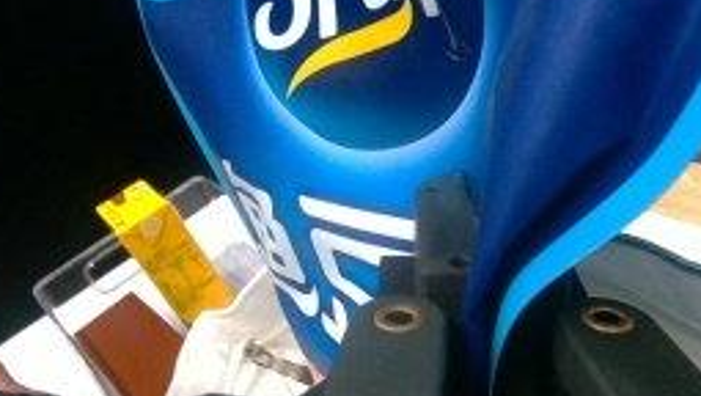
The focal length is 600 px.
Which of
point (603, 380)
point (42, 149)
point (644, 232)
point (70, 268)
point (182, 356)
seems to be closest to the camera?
point (603, 380)

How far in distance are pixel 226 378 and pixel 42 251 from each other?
3.330ft

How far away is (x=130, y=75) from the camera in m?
1.17

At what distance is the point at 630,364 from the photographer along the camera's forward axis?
0.06 m

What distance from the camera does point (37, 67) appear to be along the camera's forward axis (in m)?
1.08

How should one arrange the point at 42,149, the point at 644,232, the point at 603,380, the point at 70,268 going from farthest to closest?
the point at 42,149, the point at 70,268, the point at 644,232, the point at 603,380

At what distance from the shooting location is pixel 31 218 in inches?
44.64

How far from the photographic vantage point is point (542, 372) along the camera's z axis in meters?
0.08

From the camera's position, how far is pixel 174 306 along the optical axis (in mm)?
463

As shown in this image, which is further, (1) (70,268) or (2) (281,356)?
(1) (70,268)

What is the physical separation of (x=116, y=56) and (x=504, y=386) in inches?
47.14

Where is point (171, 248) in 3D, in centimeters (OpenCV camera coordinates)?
(-13.0, 3.8, 45.3)

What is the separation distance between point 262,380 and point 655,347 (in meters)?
0.25

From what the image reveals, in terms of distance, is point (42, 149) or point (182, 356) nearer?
point (182, 356)

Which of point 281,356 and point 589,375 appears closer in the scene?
point 589,375

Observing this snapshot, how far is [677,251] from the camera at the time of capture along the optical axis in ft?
1.21

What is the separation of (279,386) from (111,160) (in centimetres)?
100.6

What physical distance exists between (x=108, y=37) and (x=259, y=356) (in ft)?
3.30

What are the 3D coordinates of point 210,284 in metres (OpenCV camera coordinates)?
(-0.108, 0.068, 0.478)

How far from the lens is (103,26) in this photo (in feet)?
3.69

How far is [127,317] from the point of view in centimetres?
43.2

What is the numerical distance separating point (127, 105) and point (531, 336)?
1.20 metres

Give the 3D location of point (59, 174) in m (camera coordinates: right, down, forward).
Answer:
(-0.529, -0.042, 1.142)
